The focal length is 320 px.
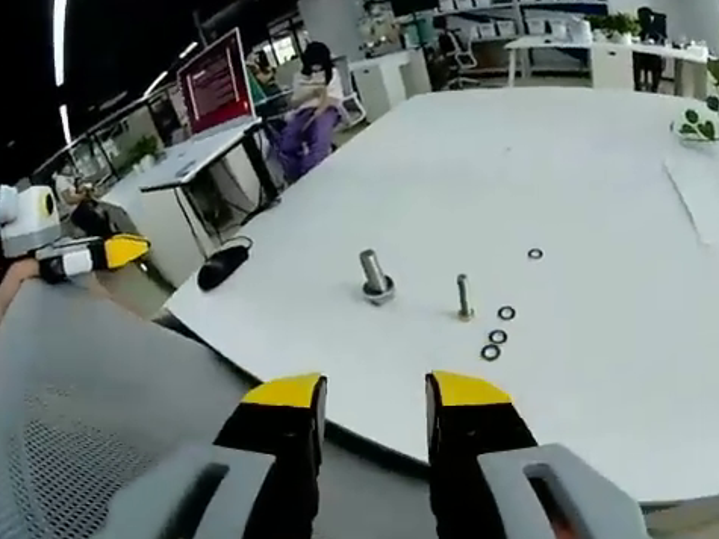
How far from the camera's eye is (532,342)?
278 mm

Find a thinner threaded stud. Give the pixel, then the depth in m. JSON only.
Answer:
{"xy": [463, 297], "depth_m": 0.306}

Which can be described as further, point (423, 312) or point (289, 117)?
point (289, 117)

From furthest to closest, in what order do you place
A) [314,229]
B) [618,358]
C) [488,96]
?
1. [488,96]
2. [314,229]
3. [618,358]

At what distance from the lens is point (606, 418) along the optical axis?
0.19 m

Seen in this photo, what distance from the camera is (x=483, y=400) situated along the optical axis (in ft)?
0.29

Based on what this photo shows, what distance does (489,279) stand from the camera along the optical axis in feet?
1.17

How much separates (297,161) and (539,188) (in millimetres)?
2014

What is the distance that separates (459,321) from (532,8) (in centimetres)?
554.1

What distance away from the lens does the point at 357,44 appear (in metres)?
4.50

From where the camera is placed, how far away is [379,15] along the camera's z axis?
3945mm

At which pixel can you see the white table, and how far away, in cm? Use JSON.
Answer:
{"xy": [615, 176], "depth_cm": 40.9}

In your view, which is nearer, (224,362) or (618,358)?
(618,358)

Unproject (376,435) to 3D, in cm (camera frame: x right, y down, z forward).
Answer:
(1.5, 15.2, 26.3)

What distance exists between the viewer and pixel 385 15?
3.91 m

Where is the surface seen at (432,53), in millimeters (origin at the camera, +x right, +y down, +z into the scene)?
(996, -2904, 3534)

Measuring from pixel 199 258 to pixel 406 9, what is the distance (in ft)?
12.21

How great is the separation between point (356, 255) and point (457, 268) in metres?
0.16

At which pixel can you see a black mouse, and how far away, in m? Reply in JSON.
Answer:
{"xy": [221, 267], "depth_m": 0.532}

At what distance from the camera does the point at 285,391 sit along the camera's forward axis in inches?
3.70
